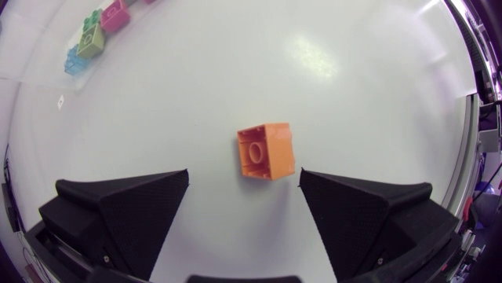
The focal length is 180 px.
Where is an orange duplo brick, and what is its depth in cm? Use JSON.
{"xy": [265, 146], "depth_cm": 10.2}
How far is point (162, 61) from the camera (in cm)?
13.9
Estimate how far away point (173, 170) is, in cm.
13.0
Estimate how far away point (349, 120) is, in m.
0.128
